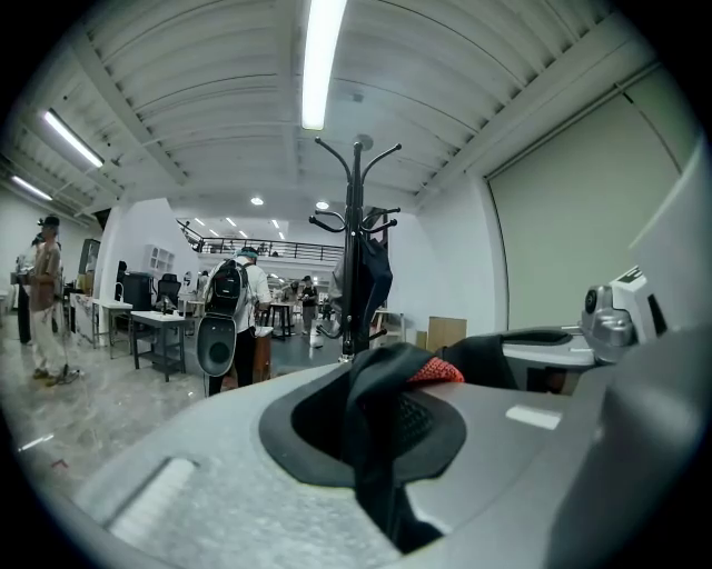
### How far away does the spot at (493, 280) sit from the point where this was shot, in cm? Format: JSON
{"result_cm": 133.7}

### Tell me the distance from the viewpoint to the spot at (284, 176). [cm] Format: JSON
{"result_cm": 209.1}

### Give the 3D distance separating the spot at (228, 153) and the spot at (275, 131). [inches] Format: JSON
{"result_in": 31.1}

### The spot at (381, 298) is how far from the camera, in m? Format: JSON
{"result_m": 0.446}

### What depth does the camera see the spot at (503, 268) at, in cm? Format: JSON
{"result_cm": 137.5}

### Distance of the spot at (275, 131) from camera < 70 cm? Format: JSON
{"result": false}

